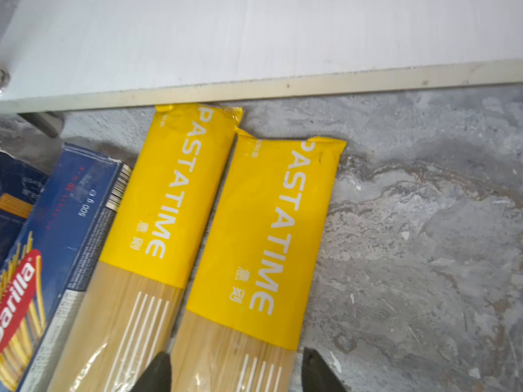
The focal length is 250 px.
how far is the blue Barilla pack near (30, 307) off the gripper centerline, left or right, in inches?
Left: 6.3 in
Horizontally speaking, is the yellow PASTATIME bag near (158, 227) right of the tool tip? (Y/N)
N
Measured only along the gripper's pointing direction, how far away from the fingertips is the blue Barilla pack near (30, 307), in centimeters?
8.3 cm
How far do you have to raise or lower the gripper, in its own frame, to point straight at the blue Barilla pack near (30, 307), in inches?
Down: 2.1 in
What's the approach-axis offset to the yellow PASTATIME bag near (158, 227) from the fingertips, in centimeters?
11.6 cm
